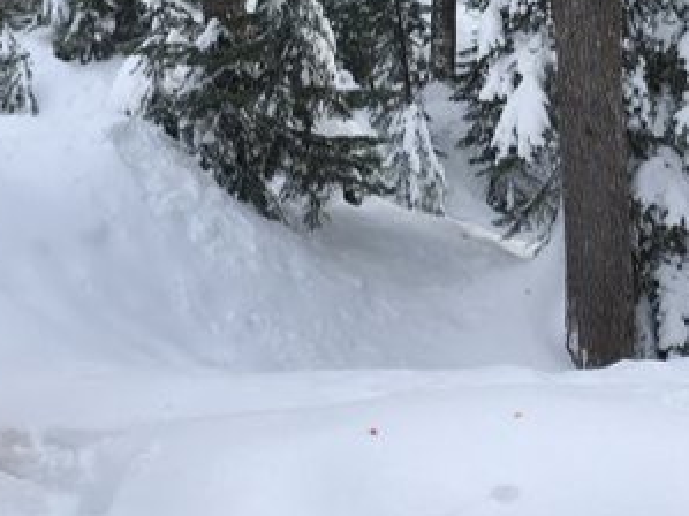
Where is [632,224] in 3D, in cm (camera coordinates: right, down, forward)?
(179, -24, 1250)

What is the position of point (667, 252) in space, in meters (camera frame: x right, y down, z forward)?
(2.05, -0.06, 12.88)

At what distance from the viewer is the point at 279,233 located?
560 inches

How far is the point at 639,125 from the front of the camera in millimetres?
12878

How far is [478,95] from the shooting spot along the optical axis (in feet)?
45.0

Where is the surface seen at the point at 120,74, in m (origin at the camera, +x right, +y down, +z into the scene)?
(-1.96, -1.62, 15.56)

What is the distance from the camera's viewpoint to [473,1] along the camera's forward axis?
1452 cm

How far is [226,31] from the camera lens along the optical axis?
13773mm

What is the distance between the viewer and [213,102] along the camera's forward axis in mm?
13908

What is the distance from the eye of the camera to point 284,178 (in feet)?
47.7

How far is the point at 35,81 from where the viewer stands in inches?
806

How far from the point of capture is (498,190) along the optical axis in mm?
19357
